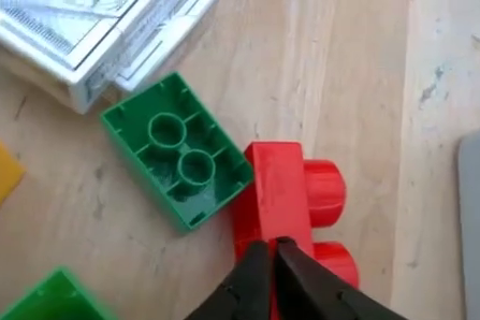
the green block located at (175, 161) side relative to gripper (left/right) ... left
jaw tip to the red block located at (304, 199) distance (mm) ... 21
